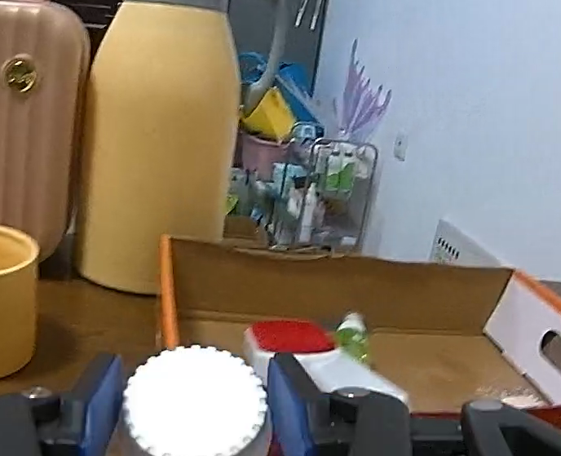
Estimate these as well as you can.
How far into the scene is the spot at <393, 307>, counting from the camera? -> 0.535 metres
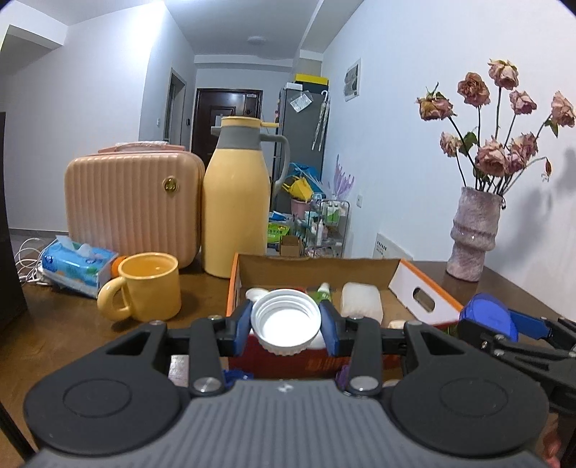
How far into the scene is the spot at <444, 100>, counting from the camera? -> 0.385 metres
